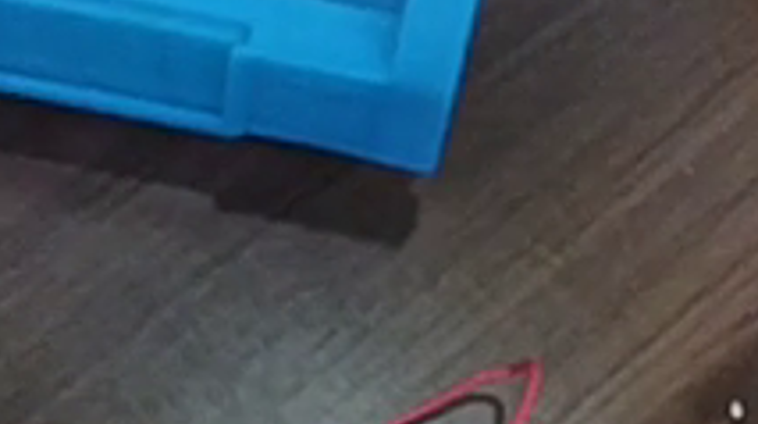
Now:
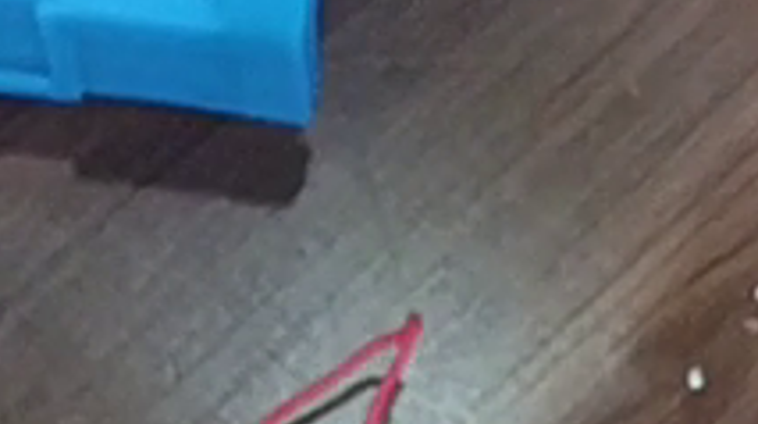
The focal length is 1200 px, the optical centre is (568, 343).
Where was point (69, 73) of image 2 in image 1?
[238, 112]
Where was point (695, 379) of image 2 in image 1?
[736, 410]
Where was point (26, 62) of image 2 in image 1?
[197, 100]
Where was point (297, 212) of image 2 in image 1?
[407, 251]
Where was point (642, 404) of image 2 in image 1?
out of view
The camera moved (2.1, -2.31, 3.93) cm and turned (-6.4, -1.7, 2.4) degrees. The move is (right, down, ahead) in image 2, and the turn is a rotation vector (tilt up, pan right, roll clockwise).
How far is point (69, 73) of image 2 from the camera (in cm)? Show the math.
Same point in image 1: (238, 112)
Lens distortion: too large to triangulate
Depth by eye ≈ 17.9 cm
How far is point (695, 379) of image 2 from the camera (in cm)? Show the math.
Same point in image 1: (736, 410)
Lens distortion: small
Without the rotation = (736, 410) rotated by (6.4, 1.7, -2.4) degrees = (772, 268)
Disparity in y = 268 − 379 = -111 px
Pixels from centre = 268 − 343 = -75 px
Depth = (focal length × move down − pixels from centre × move ahead) ÷ disparity = (1200 × (-2.31) − (-75) × 3.93) ÷ (-111) = (-2772 − (-294.75)) ÷ (-111) = -2477.25 ÷ (-111) = 22.3 cm
